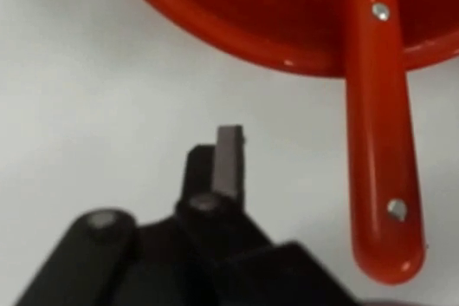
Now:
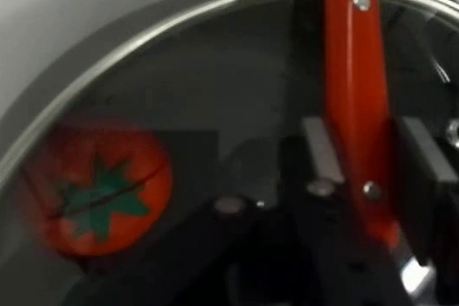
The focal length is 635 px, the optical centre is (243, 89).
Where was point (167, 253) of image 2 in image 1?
on the gripper
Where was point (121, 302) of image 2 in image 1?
on the gripper
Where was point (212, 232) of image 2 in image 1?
on the gripper
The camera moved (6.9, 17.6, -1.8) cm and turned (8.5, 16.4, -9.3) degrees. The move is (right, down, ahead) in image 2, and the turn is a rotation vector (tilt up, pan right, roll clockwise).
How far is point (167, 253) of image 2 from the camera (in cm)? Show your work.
In image 1: it moves with the camera, so can't triangulate
Estimated depth: about 10.6 cm
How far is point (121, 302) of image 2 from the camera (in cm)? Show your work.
In image 1: it moves with the camera, so can't triangulate
Estimated depth: about 9.5 cm
